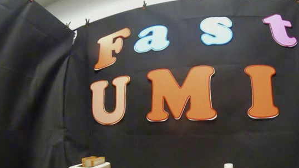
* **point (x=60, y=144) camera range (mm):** 1004
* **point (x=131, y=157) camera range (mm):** 874
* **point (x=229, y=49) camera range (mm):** 914
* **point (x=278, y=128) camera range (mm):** 662
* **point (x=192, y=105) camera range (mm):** 858
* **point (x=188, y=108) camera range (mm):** 860
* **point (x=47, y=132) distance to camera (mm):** 984
